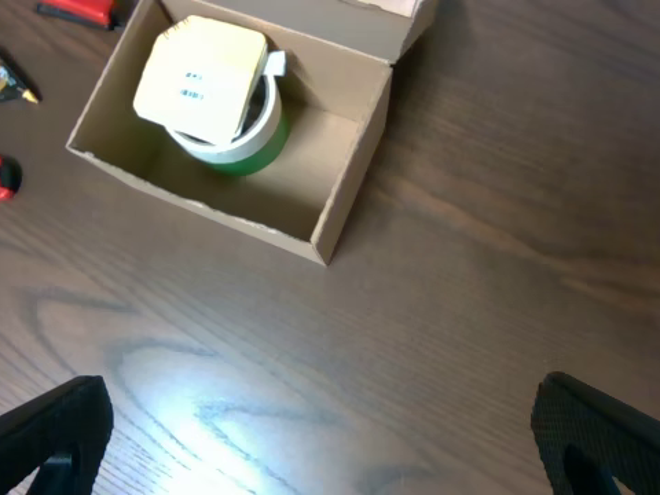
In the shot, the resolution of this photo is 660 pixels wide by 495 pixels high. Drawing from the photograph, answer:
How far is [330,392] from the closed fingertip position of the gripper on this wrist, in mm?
277

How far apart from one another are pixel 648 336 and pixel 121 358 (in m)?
0.43

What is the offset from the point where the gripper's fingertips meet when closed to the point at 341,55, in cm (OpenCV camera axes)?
(1.1, -16.7, 21.3)

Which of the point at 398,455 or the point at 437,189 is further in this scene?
the point at 437,189

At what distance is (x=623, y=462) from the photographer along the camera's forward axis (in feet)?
0.23

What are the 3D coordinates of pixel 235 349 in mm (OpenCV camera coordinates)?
(-79, 86, 371)

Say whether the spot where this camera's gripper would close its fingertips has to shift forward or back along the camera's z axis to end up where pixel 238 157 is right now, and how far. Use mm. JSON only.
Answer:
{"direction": "forward", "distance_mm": 239}

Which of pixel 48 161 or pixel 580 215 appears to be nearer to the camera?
pixel 580 215

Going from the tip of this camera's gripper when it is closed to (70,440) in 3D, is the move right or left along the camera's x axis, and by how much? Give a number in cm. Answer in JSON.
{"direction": "left", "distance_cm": 4.6}

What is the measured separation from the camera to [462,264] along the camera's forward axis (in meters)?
0.37

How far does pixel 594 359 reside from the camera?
1.146 ft

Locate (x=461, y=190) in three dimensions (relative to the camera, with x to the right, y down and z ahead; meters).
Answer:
(0.111, -0.048, 0.380)

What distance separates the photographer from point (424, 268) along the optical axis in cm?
37.2

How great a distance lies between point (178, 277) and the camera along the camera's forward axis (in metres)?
0.39

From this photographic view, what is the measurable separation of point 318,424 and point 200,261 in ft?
0.55

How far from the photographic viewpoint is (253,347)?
37.0 centimetres

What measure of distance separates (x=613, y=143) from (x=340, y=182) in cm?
25.5

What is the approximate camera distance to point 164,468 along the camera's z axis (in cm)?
35.9

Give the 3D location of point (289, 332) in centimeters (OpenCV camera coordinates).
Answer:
(-3.4, 7.0, 37.1)

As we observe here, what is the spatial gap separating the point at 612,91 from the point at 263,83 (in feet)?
0.98

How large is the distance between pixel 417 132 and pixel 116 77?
24.4cm

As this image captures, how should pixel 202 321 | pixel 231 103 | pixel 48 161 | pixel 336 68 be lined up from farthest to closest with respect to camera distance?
pixel 48 161, pixel 202 321, pixel 336 68, pixel 231 103

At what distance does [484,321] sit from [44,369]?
0.38 metres

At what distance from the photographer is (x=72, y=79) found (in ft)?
1.40

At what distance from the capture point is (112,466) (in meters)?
0.36

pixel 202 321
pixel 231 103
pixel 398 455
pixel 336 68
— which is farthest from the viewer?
pixel 202 321

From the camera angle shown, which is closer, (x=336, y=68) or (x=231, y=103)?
(x=231, y=103)
